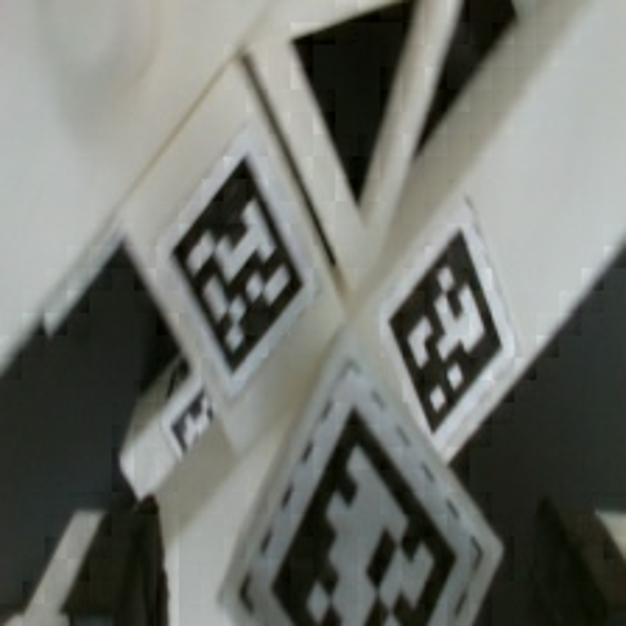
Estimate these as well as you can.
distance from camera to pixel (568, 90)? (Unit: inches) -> Approx. 3.4 in
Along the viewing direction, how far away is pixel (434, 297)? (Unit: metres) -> Approx. 0.089 m
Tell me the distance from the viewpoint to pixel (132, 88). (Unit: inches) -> Approx. 3.0 in
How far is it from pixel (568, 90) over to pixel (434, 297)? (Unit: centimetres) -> Approx. 3.4 cm
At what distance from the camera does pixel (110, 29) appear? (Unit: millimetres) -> Approx. 63 mm
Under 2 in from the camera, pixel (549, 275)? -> Nope
